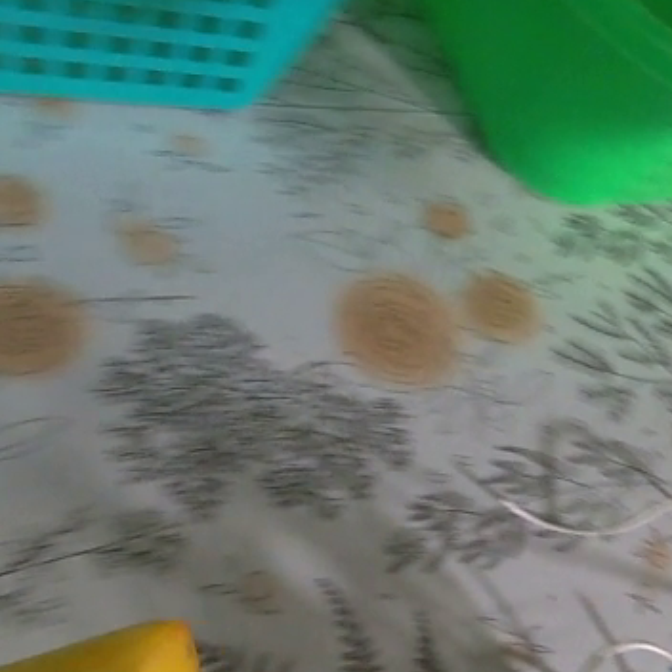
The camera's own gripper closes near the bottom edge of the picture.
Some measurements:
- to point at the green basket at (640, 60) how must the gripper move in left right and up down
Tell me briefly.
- Shift 5.1 cm right and 6.3 cm up.
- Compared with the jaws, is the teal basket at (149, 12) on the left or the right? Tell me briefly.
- The teal basket at (149, 12)? left.
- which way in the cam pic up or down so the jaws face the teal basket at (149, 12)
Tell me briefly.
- Looks like up.
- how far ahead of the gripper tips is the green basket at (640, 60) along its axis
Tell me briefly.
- Roughly 14.6 cm ahead of the tips.
